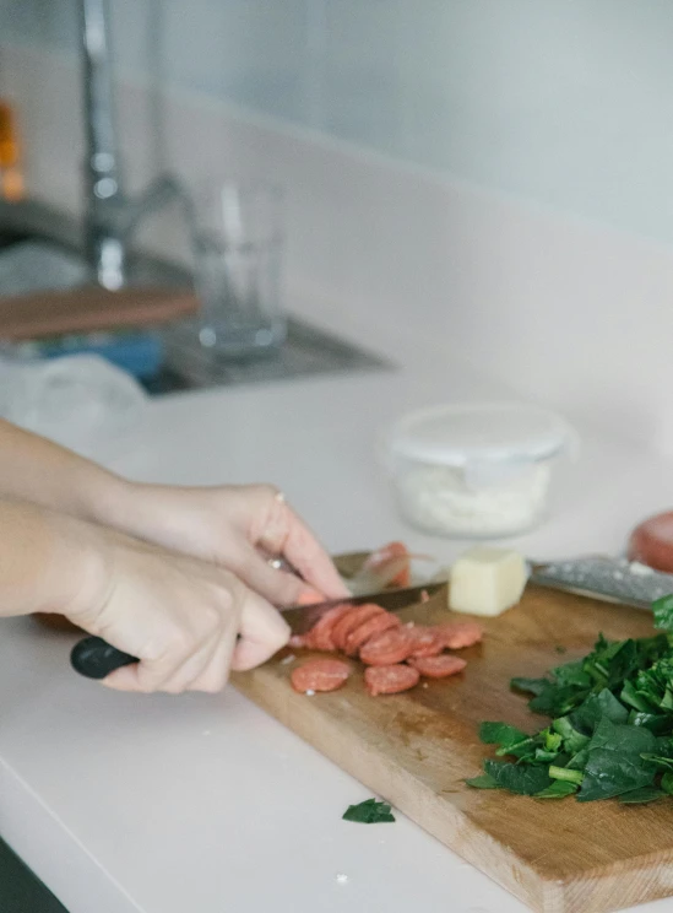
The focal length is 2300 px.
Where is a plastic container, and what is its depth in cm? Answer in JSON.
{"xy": [476, 466], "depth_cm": 173.0}
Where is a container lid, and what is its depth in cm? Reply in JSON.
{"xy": [479, 435], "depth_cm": 176.5}
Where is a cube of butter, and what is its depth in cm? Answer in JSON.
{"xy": [487, 581], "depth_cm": 159.0}
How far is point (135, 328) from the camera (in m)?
2.250
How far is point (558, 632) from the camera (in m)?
1.576
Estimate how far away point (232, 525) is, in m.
1.596
